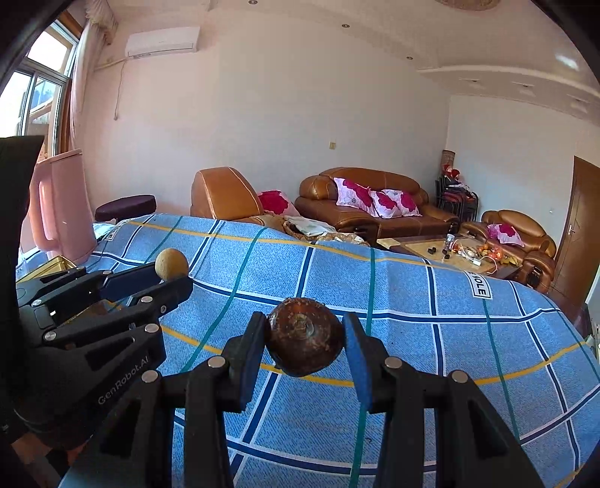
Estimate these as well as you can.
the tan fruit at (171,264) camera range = 14.4 centimeters.
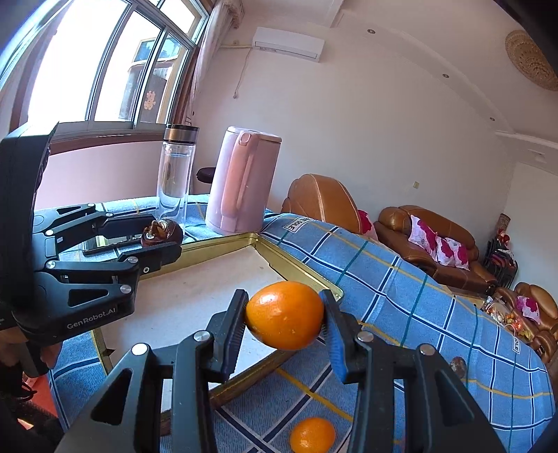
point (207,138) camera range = 224.4 centimeters.
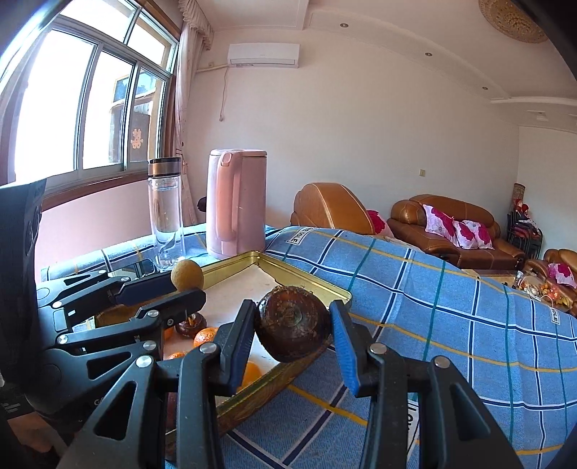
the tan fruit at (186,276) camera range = 15.1 centimeters.
